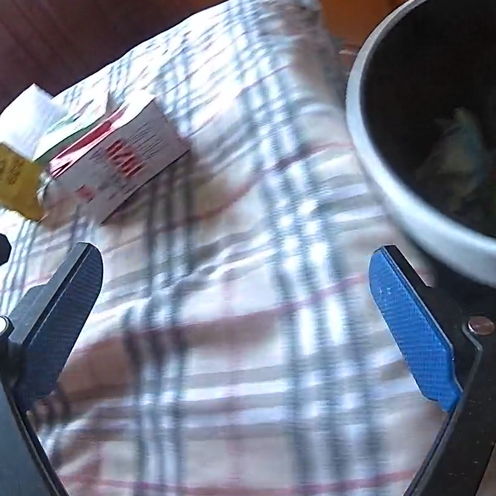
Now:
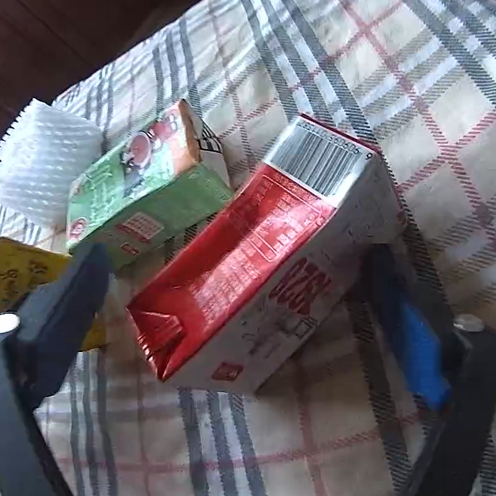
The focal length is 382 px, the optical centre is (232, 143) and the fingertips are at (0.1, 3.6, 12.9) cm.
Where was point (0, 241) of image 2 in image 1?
out of view
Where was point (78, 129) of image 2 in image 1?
[55, 110]
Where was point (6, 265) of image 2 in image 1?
out of view
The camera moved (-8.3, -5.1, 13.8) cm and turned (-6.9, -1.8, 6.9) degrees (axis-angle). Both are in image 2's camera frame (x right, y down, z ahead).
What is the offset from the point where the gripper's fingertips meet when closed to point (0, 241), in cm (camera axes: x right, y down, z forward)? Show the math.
Match in image 1: out of view, so can't triangulate
Estimated depth ≈ 14.2 cm
Right of the camera ≈ -10.2 cm
Down from the camera ≈ 4.3 cm
From the fingertips = (right, down, depth) - fingertips = (-10.2, 4.3, 14.2) - (0.1, 3.6, 12.9) = (-10.3, 0.7, 1.3) cm
Between the fingers? no
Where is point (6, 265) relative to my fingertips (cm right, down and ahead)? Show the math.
Match in image 1: out of view, so can't triangulate
Estimated depth ≈ 14.1 cm
Right of the camera ≈ -10.0 cm
Down from the camera ≈ 5.4 cm
From the fingertips = (right, down, depth) - fingertips = (-10.0, 5.4, 14.1) - (0.1, 3.6, 12.9) = (-10.1, 1.8, 1.2) cm
Between the fingers? no
